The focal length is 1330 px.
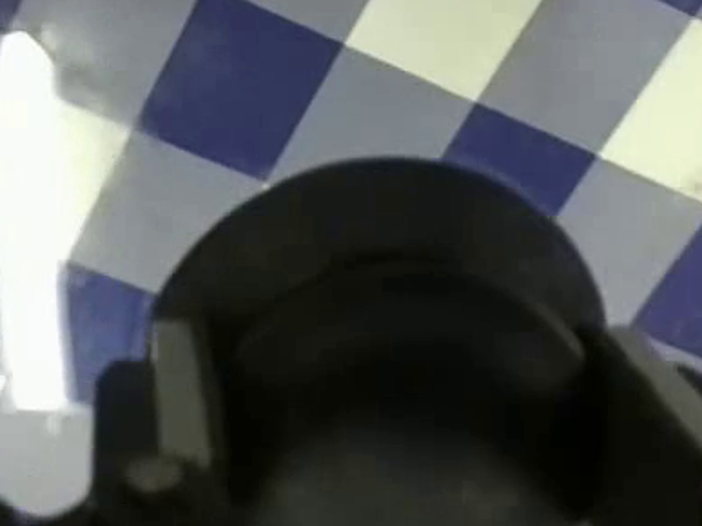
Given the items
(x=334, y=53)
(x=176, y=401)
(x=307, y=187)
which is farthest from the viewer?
(x=334, y=53)

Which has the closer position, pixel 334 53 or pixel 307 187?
pixel 307 187

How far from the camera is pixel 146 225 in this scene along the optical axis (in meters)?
0.371

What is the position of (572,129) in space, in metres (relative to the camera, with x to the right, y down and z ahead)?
(0.060, -0.037, 0.383)

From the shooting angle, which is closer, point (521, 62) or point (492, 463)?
point (492, 463)

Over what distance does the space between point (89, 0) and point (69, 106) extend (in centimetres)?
3.0

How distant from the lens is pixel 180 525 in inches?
4.67

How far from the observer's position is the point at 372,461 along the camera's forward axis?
6.29 inches

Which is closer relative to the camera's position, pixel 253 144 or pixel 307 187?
pixel 307 187

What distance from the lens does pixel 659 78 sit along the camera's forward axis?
0.380m

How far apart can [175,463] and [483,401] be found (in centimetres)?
4.6

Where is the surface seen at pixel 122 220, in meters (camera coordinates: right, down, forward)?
(-0.064, -0.012, 0.369)

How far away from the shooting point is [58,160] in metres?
0.356

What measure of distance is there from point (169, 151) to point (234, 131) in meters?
0.019

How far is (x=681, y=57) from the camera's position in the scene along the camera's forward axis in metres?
0.379

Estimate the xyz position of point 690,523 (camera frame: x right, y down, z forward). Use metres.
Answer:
(0.033, 0.026, 0.141)

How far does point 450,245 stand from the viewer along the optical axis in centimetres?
16.9

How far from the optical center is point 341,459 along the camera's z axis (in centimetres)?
15.9

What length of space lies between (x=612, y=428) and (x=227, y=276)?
50 mm

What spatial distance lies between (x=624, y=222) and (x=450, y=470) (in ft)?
0.823

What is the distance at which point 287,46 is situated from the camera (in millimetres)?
354

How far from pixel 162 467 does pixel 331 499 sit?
0.038 meters

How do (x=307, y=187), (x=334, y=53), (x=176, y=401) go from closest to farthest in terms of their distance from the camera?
1. (x=176, y=401)
2. (x=307, y=187)
3. (x=334, y=53)
